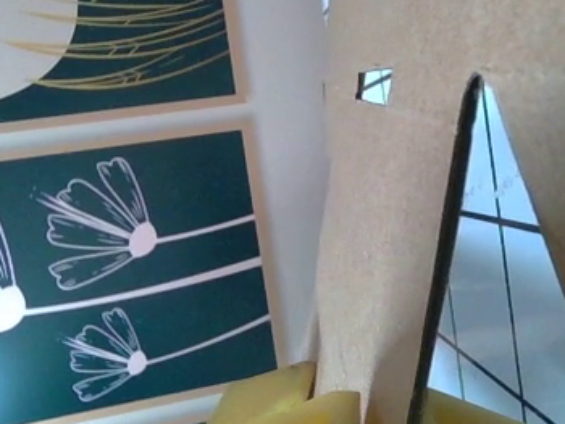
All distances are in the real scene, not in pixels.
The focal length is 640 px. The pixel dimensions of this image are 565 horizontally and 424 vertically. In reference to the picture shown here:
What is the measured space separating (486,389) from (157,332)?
47.9cm

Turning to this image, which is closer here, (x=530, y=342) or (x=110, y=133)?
(x=530, y=342)

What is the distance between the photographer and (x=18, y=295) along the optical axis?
765 millimetres

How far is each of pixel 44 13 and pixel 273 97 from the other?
0.897 ft

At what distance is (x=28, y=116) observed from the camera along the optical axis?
756mm

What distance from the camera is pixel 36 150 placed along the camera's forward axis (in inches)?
29.86

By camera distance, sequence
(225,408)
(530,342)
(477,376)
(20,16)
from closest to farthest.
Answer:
1. (225,408)
2. (530,342)
3. (477,376)
4. (20,16)

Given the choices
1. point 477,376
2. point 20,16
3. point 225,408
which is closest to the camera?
point 225,408

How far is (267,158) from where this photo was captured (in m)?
0.77

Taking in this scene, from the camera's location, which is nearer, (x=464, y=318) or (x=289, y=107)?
(x=464, y=318)

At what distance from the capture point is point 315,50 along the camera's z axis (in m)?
0.75

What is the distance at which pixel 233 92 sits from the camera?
30.09 inches

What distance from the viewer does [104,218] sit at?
0.77 m

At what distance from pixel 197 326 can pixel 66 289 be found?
0.503 feet

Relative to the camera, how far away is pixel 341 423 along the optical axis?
0.08 m

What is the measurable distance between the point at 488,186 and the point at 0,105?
604 millimetres

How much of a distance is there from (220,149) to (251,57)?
11.5 centimetres

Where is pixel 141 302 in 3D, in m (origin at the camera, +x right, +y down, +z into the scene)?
(-0.162, 0.105, 0.778)

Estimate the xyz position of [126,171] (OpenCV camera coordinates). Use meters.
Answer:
(-0.178, -0.048, 0.768)

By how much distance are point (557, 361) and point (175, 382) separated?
1.892 feet

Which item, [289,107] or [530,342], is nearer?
[530,342]

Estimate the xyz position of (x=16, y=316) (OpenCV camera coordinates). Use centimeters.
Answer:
(-29.5, 11.7, 76.6)

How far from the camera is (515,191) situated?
11.94 inches
